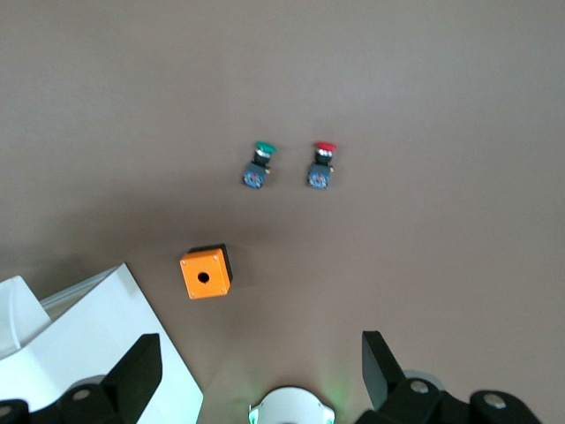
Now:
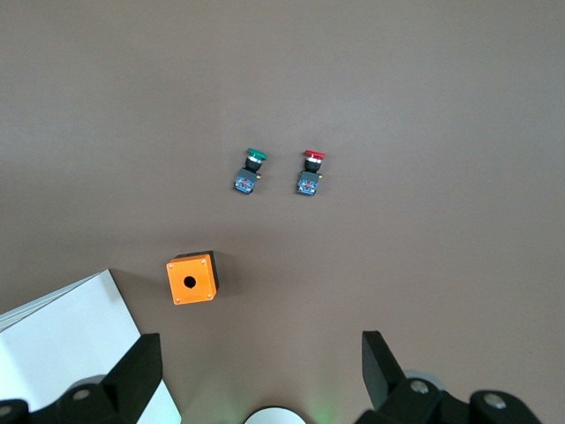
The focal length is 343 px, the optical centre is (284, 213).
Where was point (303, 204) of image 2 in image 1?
[314, 197]
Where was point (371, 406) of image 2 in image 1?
on the gripper
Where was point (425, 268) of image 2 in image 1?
[441, 258]
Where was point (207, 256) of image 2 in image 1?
[220, 251]
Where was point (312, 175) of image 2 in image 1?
[323, 168]
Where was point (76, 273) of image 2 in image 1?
[95, 266]
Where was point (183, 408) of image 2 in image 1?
[204, 387]
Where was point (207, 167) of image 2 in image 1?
[215, 161]
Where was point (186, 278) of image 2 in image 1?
[200, 274]
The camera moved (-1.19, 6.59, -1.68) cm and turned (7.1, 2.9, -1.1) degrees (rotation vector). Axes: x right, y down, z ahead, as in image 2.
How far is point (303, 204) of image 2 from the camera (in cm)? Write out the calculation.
In image 1: (314, 197)
Lens distortion: small
With the camera's turn undone = (314, 197) rotated by (-7.1, -2.9, 1.1) degrees = (296, 240)
Disparity in y = 240 - 204 = 36 px
Pixels from centre = 240 - 213 = 27 px
Depth = (focal length · move down - pixels from centre · move ahead) / disparity = (343 · 6.59 - 27 · (-1.68)) / 36 = (2260.37 - (-45.36)) / 36 = 2305.73 / 36 = 64.0 cm
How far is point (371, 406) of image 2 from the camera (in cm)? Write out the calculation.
In image 1: it moves with the camera, so can't triangulate
Depth by eye ≈ 71.3 cm
